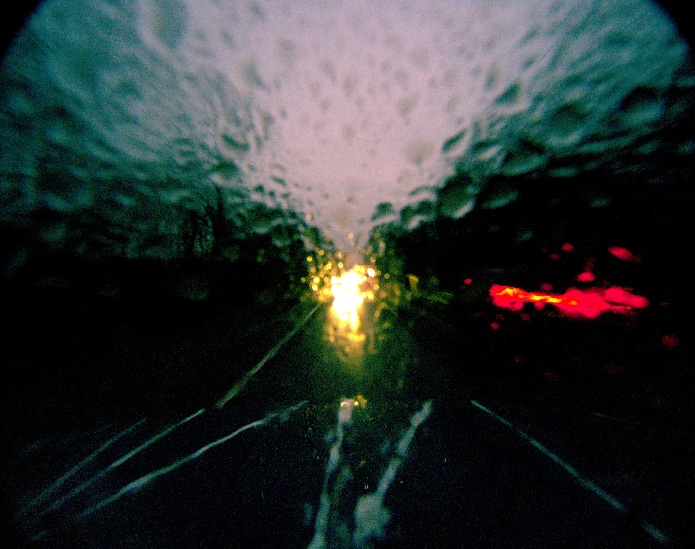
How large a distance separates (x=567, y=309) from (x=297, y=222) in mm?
41721

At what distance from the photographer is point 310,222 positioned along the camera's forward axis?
4225cm

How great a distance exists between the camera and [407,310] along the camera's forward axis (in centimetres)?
1119

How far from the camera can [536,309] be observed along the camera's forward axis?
11.4 feet

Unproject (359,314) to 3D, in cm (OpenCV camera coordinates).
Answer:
(48, 158, 1044)

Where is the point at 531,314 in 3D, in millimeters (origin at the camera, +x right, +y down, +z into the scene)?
(2744, 552, 3668)

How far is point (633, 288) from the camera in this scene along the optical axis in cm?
255

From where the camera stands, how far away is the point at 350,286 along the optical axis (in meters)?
32.2

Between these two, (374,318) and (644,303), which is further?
(374,318)

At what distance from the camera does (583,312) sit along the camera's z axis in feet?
9.61

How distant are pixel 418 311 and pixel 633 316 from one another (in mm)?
8481

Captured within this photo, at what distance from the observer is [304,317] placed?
10.4 metres

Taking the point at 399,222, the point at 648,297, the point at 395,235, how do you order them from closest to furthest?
the point at 648,297 < the point at 399,222 < the point at 395,235

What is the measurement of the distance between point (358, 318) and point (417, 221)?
45.9 metres

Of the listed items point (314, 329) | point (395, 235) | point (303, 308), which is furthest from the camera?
point (395, 235)

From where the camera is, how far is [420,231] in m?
53.0

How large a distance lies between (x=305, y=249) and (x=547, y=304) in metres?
40.3

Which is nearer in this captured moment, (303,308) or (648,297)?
(648,297)

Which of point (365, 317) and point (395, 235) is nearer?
point (365, 317)

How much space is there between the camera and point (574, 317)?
9.77 feet

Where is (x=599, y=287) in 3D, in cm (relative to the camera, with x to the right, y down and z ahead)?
(294, 12, 286)

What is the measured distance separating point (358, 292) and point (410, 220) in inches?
1098

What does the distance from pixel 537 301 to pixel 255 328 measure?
812cm
